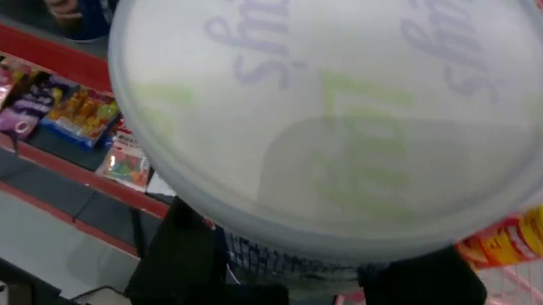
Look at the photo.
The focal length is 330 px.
What distance separates point x=540, y=222 from the camera in millimetres? Leave out the unit.
412
If you measured straight from point x=0, y=215 to point x=8, y=225 with a ruler, what would you get in millimetres? Leave out the unit.
53
which one closer to camera, point x=57, y=69 or point x=8, y=225?
point x=57, y=69
